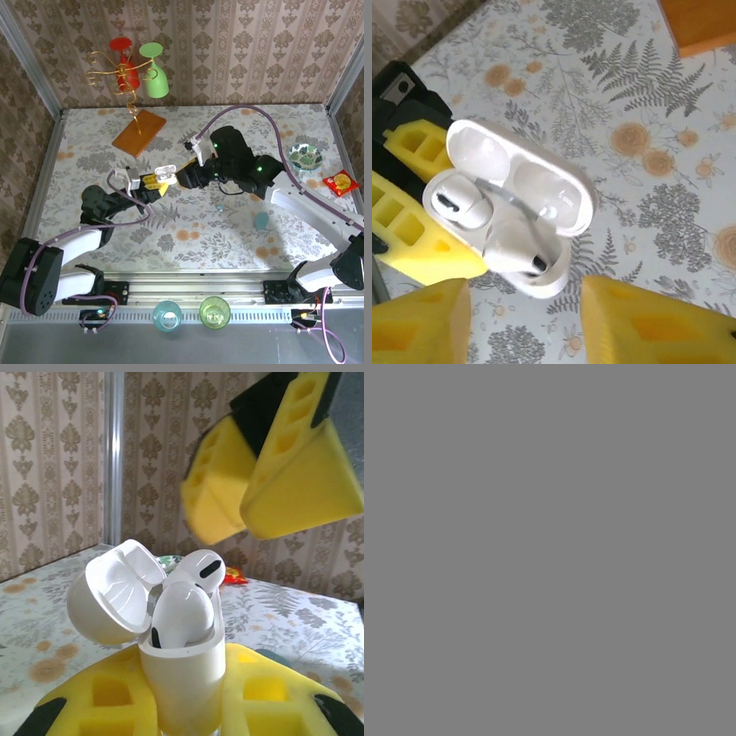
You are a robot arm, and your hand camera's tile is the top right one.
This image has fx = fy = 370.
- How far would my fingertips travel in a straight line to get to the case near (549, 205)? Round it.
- I'd put it at 3 centimetres.
